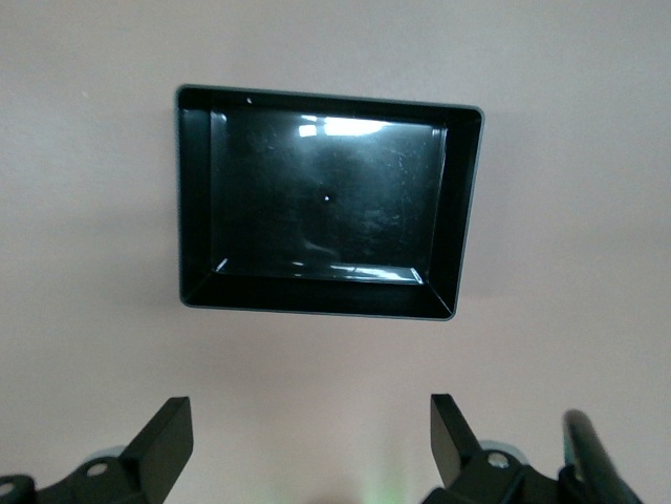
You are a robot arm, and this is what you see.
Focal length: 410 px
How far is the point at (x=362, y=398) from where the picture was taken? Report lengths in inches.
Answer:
24.1 inches
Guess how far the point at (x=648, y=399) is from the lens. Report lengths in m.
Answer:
0.622 metres
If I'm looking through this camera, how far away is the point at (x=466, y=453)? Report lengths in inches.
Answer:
4.4 inches
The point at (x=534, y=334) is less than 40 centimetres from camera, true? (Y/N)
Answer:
N
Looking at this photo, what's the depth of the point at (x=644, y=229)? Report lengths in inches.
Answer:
21.8 inches
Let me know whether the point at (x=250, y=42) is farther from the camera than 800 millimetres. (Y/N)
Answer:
N
